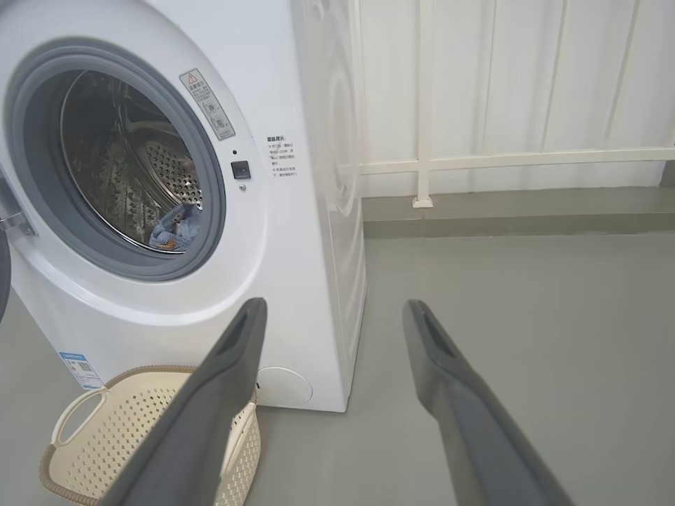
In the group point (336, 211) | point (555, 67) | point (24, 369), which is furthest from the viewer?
point (555, 67)

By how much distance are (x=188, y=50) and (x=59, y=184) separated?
347mm

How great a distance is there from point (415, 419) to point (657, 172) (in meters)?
1.330

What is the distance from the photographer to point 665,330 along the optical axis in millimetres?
744

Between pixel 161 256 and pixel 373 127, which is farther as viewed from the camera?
pixel 373 127

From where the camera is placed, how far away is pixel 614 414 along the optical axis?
57.8 centimetres

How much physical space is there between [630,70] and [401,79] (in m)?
0.693

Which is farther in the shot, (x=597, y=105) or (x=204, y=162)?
(x=597, y=105)

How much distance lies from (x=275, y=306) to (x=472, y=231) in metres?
0.914

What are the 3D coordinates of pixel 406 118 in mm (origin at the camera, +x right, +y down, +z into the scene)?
(231, -462, 1237)

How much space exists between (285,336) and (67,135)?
0.499 m

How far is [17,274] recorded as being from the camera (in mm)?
573

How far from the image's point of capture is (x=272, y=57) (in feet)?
1.193

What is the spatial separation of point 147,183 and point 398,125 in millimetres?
837

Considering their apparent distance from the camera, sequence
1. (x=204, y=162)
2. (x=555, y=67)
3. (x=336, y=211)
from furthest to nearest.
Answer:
(x=555, y=67), (x=336, y=211), (x=204, y=162)

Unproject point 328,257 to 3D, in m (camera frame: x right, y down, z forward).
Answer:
(-0.016, 0.007, 0.480)

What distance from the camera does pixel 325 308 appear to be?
0.499 m

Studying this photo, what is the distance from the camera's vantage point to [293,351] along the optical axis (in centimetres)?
55.0

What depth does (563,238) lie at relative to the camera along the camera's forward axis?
116.0 cm

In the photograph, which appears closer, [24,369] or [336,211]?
[336,211]

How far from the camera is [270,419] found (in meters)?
0.629

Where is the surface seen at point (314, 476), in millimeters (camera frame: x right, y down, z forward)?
(-38, 363, 527)

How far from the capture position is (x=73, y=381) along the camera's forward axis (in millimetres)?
768
